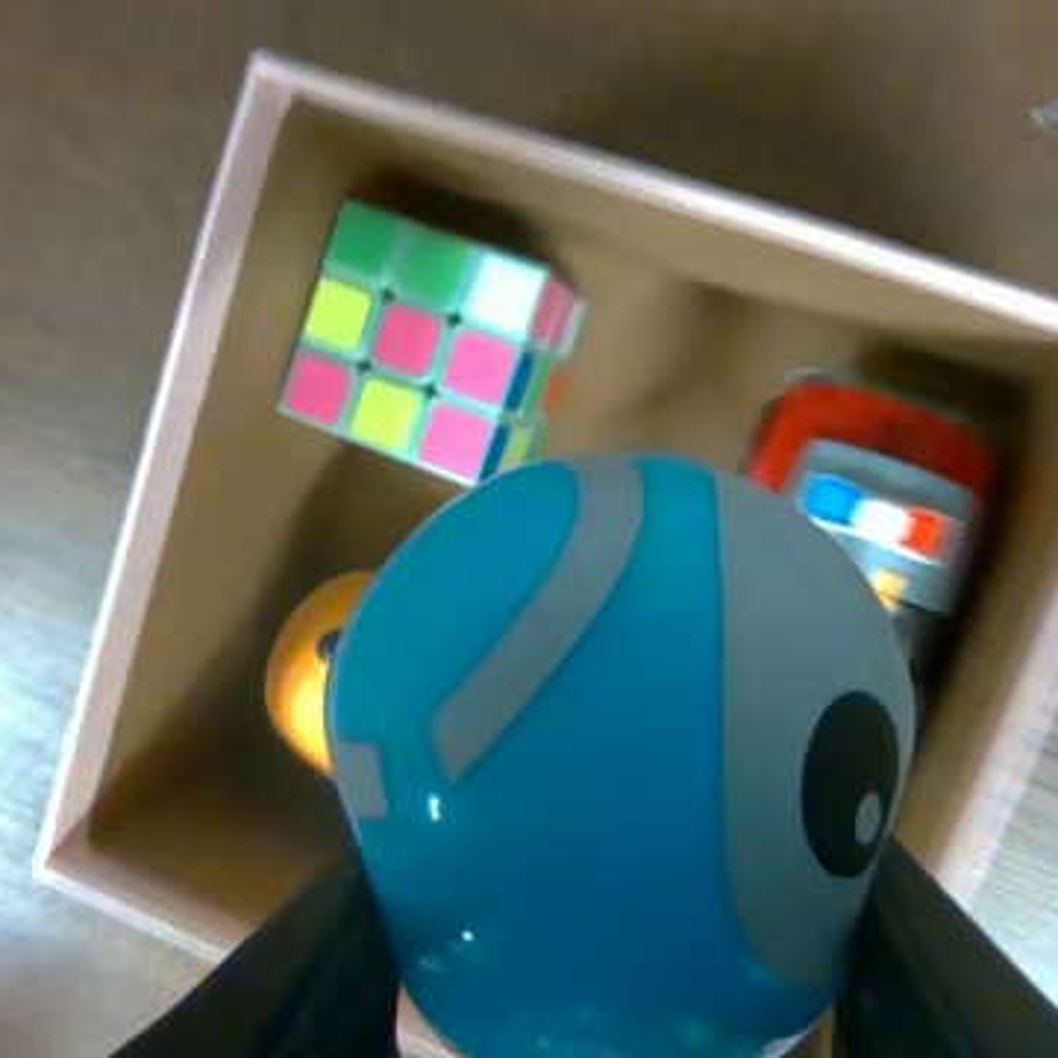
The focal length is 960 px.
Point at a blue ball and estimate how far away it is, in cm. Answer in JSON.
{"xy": [627, 700], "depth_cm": 7.5}
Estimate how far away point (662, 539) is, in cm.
8.2
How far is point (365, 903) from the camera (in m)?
0.078
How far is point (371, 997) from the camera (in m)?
0.080
